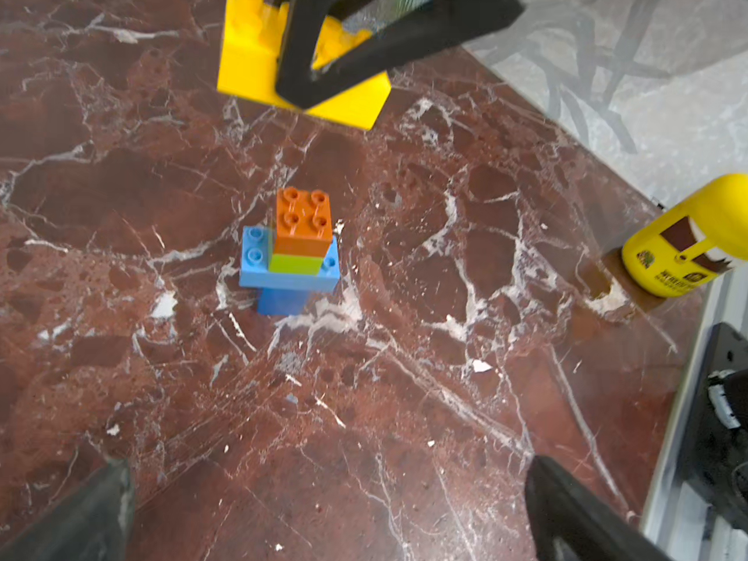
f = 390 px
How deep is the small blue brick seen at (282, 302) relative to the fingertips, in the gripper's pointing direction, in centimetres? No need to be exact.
17 cm.
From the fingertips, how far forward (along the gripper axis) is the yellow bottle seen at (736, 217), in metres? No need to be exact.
0.26 m.
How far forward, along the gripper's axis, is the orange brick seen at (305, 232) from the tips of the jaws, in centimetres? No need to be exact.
14 cm.
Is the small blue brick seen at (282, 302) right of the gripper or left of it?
Left.
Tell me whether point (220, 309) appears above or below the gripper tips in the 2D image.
Above.
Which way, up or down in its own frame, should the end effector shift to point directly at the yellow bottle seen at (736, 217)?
Down.
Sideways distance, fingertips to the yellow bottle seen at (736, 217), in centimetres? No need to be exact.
Right: 36 cm.
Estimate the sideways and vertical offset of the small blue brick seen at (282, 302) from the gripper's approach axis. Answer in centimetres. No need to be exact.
Left: 3 cm and down: 7 cm.
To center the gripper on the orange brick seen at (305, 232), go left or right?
Left.
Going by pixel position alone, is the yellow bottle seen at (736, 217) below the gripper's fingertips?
No.
